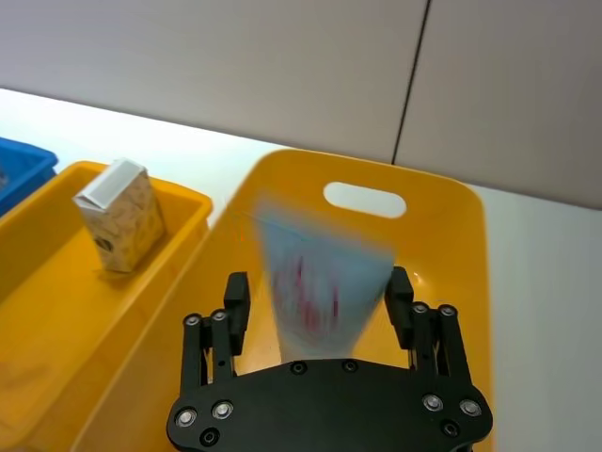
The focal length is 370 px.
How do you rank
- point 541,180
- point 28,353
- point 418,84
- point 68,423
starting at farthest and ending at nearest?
point 541,180 → point 418,84 → point 28,353 → point 68,423

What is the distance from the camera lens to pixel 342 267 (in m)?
0.162

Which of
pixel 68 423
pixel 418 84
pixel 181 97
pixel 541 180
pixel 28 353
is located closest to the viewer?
pixel 68 423

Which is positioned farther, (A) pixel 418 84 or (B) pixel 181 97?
(B) pixel 181 97

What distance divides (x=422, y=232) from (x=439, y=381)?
10.80 inches

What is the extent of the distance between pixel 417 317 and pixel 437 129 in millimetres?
380

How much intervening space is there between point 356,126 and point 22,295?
43.3cm

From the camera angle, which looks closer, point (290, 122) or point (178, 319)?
point (178, 319)

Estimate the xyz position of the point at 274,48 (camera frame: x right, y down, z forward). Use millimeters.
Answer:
(-35, -221, 460)

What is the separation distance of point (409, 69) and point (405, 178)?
0.547ft

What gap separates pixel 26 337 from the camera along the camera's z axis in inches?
13.37

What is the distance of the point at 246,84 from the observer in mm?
510

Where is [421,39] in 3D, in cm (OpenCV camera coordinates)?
(13.0, -20.4, 40.0)

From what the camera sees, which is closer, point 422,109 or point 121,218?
point 121,218

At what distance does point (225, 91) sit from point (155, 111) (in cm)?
14.3

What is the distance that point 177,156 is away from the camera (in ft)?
1.750

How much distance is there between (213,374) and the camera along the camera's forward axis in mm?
131

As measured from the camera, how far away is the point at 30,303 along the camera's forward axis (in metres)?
0.363

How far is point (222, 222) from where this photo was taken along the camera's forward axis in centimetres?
28.9

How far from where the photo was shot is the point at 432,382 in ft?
0.371

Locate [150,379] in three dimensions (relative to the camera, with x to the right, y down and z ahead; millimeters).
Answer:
(-92, 93, 221)

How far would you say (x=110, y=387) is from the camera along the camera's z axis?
0.618 feet

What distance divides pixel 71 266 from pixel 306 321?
13.13 inches
